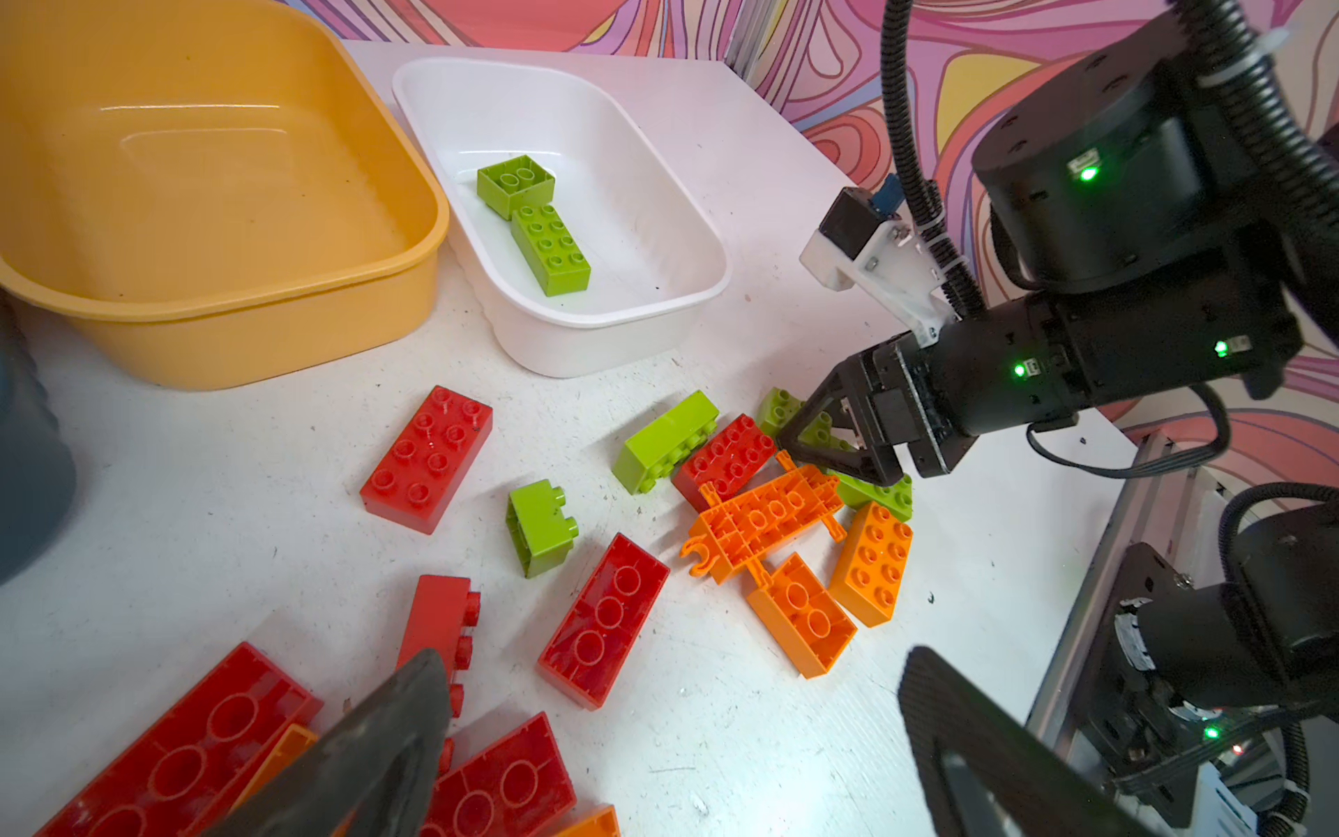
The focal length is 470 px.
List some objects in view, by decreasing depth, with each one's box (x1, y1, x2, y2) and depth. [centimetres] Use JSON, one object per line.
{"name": "white plastic bin", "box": [393, 58, 729, 377], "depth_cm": 37.8}
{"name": "green toy brick", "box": [476, 155, 556, 220], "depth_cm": 34.4}
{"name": "green toy brick", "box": [510, 206, 591, 296], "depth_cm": 31.7}
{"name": "red toy brick", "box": [672, 415, 776, 513], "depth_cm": 28.9}
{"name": "yellow plastic bin", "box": [0, 0, 448, 389], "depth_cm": 28.3}
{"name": "orange toy brick", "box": [829, 503, 913, 627], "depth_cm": 26.8}
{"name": "green toy brick", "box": [613, 391, 719, 494], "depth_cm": 25.4}
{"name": "orange plastic toy piece", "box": [681, 451, 846, 587], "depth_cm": 24.9}
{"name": "orange toy brick", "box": [748, 554, 857, 678], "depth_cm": 24.0}
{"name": "red toy brick", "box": [360, 386, 492, 534], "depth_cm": 21.1}
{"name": "green toy brick", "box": [506, 480, 579, 578], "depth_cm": 21.0}
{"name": "red toy brick", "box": [537, 534, 670, 709], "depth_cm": 20.3}
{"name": "red toy brick", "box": [396, 575, 481, 718], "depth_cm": 18.3}
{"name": "red toy brick", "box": [421, 713, 576, 837], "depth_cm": 17.1}
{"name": "red toy brick", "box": [38, 642, 321, 837], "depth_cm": 14.7}

